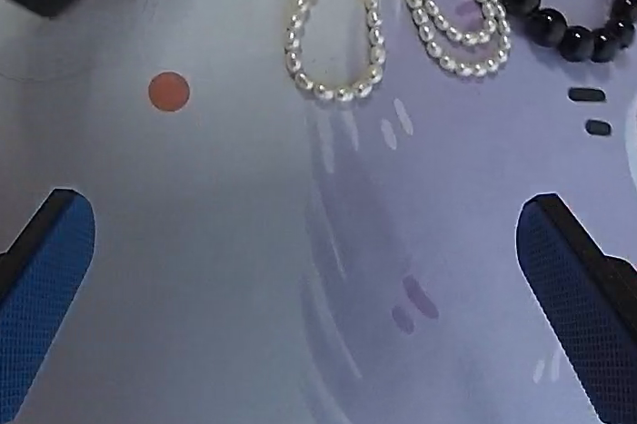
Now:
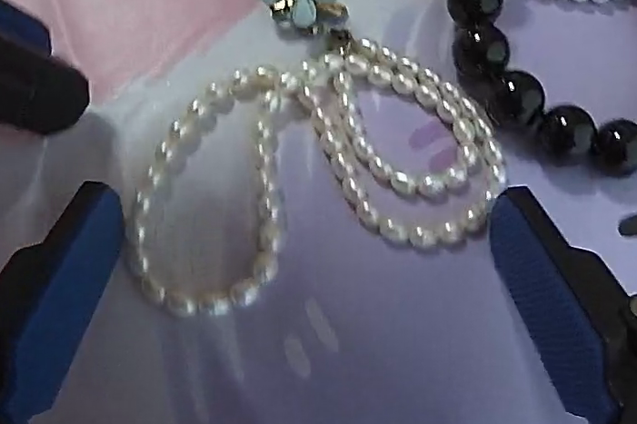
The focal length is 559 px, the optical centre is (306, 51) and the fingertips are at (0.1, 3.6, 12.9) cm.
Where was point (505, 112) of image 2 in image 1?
[513, 2]
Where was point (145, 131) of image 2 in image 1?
out of view
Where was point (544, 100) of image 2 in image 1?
[540, 3]
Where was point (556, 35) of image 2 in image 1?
out of view
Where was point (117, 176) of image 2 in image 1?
[273, 0]
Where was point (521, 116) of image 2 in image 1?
[523, 8]
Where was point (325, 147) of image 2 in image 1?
[409, 3]
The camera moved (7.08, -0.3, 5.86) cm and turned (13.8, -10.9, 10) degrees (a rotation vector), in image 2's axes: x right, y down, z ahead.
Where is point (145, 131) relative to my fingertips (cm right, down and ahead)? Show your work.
In image 1: out of view, so can't triangulate
Estimated depth ≈ 13.5 cm
Right of the camera = (x - centre x) * depth / focal length = (145 - 306) * 13.5 / 559 = -3.9 cm
Down from the camera = (y - centre y) * depth / focal length = (131 - 51) * 13.5 / 559 = 1.9 cm
Offset = (right, down, depth) - fingertips = (-3.9, 1.9, 13.5) - (0.1, 3.6, 12.9) = (-4.0, -1.7, 0.6) cm
Between the fingers? maybe
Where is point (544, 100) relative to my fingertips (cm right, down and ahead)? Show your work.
In image 1: (540, 3)
Lens distortion: noticeable, but triangulation still works here
Without the rotation = (540, 3) rotated by (-13.8, 10.9, -10) degrees = (676, 86)
Shift in x = 676 - 544 = 132 px
Pixels from centre = 676 - 306 = 370 px
Depth = (focal length * move right - pixels from centre * move ahead) / shift = (559 * 7.08 - 370 * 5.86) / 132 = (3957.72 - 2168.2) / 132 = 1789.52 / 132 = 13.6 cm
Right of the camera ≈ 6.2 cm
Down from the camera ≈ 1.3 cm
Offset = (right, down, depth) - fingertips = (6.2, 1.3, 13.6) - (0.1, 3.6, 12.9) = (6.1, -2.3, 0.7) cm
Between the fingers? no
